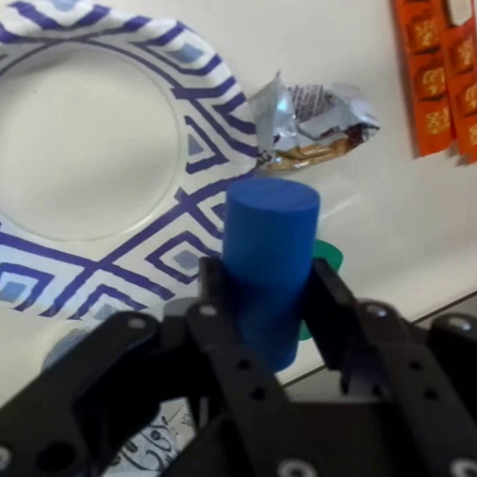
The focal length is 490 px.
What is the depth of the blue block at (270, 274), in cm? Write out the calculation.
True size ≈ 2.7 cm
Edges: (224, 269), (307, 278)
Size in the image = √((307 - 224)² + (278 - 269)²) = 83 px
Depth = focal length · true size / size in the image = 490 · 2.7 / 83 = 15.9 cm
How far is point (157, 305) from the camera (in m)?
0.255
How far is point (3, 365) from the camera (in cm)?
29.6
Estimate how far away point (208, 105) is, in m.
0.209
